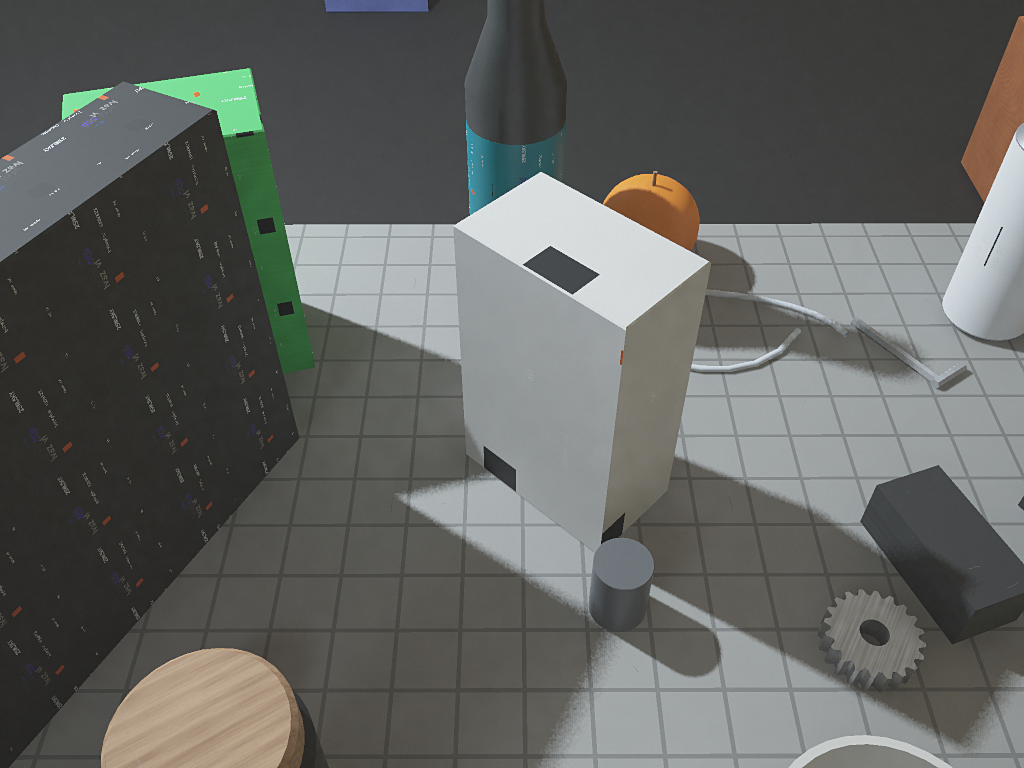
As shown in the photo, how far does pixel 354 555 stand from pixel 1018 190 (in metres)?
0.417

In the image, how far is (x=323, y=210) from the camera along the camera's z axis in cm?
174.8

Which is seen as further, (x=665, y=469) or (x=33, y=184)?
(x=665, y=469)

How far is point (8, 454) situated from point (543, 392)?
223mm

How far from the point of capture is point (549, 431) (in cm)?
46.1

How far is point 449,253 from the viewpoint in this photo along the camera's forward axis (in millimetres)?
665

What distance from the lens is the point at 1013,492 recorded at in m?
0.522

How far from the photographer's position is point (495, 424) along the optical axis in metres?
0.496

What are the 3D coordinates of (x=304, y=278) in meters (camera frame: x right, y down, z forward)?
(-0.141, -0.072, 0.647)

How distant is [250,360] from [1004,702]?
39.4 cm

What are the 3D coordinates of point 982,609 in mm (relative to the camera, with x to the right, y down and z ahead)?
(217, 104, 438)

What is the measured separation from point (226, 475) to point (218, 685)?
0.215 m

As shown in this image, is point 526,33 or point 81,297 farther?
point 526,33

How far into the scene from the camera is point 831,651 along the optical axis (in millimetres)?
444

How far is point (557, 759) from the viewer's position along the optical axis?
42.1 cm

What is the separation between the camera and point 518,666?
45.2 centimetres
